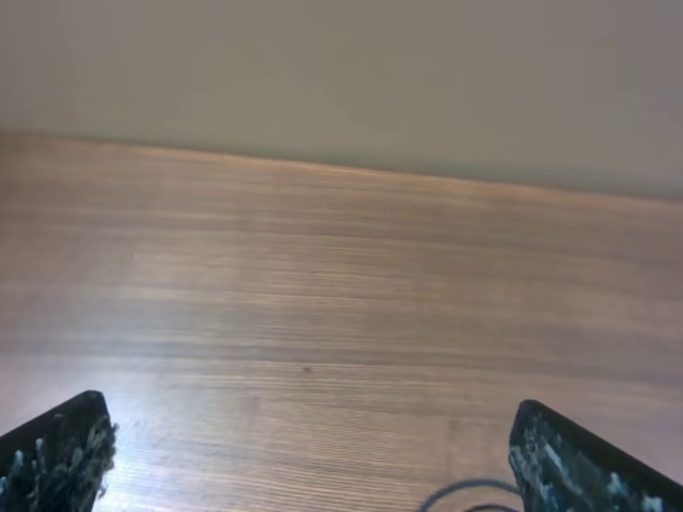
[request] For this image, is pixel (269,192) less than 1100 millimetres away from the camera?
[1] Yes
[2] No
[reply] 1
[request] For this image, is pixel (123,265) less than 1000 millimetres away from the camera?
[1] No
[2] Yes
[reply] 2
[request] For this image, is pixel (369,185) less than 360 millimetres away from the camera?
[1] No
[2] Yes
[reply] 1
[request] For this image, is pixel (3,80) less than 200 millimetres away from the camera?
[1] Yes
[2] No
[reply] 2
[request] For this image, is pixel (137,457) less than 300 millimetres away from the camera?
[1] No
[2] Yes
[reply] 1
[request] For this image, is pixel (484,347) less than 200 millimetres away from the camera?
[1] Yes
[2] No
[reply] 2
